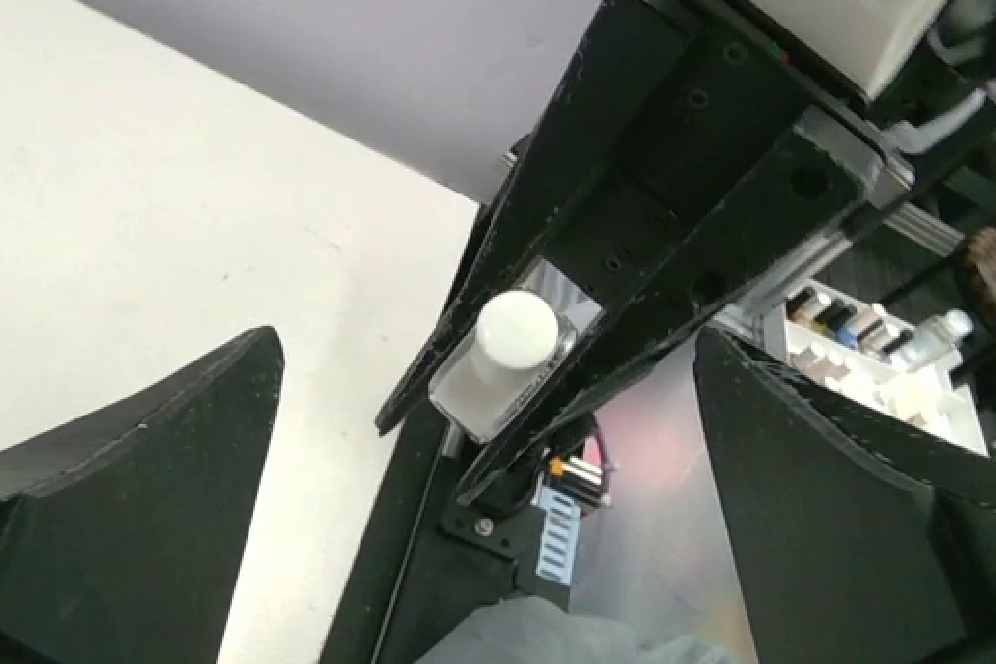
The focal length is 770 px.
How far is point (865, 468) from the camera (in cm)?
8.1
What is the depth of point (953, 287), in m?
1.629
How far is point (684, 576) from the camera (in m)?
0.651
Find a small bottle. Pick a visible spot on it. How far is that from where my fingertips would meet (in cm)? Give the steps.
Where the fingertips would meet: at (484, 343), depth ≈ 14.9 cm
Small bottle: at (938, 334), depth ≈ 82.4 cm
Ahead = object depth - fingertip depth = 82.4 - 14.9 = 67.5 cm
Right of the fingertips ≈ 48.1 cm
Down from the fingertips ≈ 7.0 cm
Total distance = sqrt(ahead^2 + right^2 + down^2) = sqrt(67.5^2 + 48.1^2 + 7.0^2) = 83.2 cm
